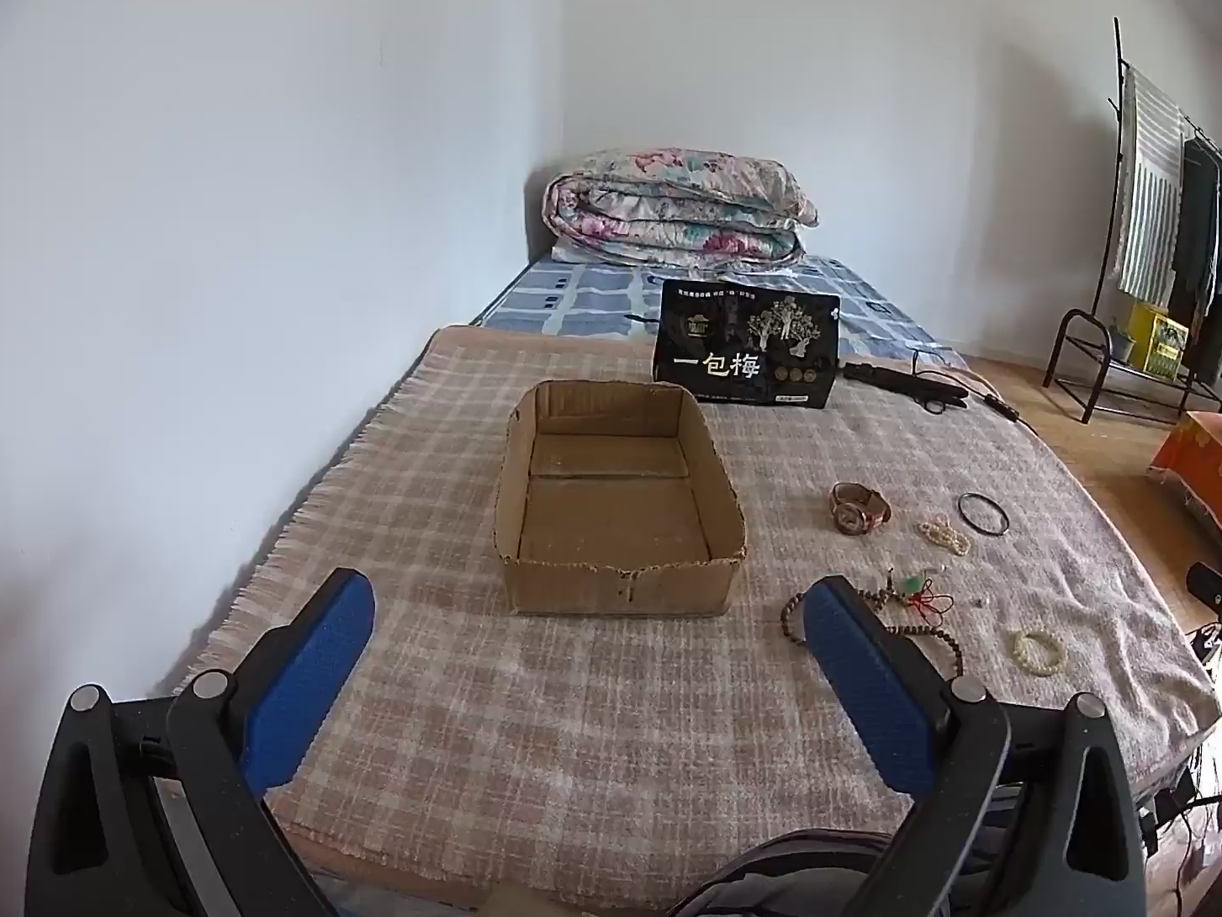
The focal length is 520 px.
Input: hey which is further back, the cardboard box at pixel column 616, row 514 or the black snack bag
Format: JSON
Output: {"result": "black snack bag"}
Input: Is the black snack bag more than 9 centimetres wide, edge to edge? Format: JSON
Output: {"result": true}
